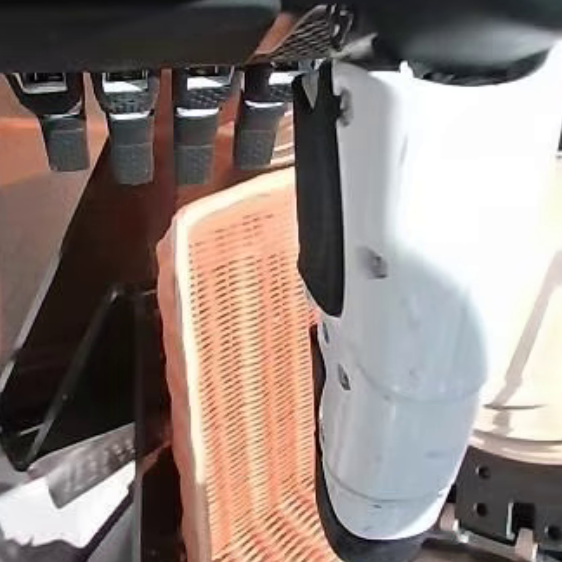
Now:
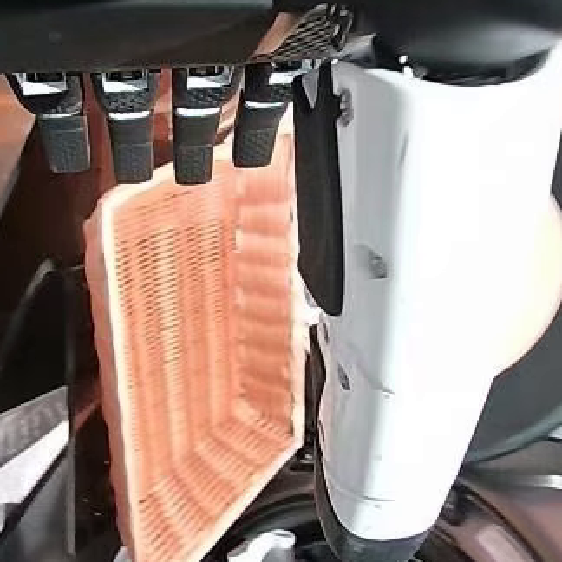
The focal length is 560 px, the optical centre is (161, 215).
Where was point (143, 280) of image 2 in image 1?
[220, 310]
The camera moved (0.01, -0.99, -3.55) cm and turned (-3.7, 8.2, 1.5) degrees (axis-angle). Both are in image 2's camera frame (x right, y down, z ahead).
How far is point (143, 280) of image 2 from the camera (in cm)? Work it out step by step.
Match in image 1: (220, 310)
Lens distortion: small
Corrected for the turn = (220, 310) rotated by (3.7, -8.2, -1.5) degrees = (141, 272)
Shift in y = 272 - 280 = -8 px, too small to triangulate
Depth by eye ≈ 46.4 cm
